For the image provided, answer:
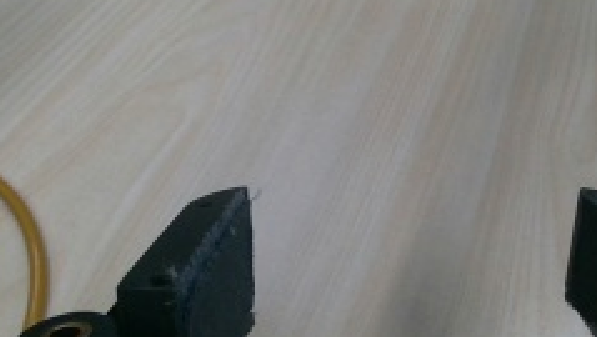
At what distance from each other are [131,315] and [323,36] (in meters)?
0.206

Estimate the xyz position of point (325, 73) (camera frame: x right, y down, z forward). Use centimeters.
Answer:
(1.3, -4.2, 24.3)

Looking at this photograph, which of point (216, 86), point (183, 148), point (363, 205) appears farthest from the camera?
point (216, 86)

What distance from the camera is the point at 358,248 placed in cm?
18.9

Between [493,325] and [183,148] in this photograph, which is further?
[183,148]

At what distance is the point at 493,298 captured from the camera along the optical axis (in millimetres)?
174

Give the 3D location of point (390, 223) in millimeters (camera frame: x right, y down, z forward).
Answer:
(34, 20, 194)

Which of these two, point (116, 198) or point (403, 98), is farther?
point (403, 98)

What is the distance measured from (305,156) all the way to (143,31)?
10.8cm

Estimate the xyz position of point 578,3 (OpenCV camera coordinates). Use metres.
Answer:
(0.142, -0.084, 0.264)

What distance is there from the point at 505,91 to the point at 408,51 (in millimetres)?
48

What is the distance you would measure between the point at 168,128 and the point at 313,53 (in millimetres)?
73

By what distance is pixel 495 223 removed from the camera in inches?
7.52

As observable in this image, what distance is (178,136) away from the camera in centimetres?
22.6

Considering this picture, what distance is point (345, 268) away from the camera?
185 millimetres

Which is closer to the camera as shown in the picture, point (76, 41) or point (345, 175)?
point (345, 175)

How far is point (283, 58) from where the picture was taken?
250 millimetres

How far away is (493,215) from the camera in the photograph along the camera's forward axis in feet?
0.633

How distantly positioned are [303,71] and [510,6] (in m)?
0.113

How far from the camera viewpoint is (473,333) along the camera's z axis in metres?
0.167

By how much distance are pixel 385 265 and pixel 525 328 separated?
0.050 metres

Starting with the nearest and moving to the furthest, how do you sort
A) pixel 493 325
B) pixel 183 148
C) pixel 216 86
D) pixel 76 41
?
1. pixel 493 325
2. pixel 183 148
3. pixel 216 86
4. pixel 76 41

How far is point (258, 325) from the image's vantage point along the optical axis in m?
0.175
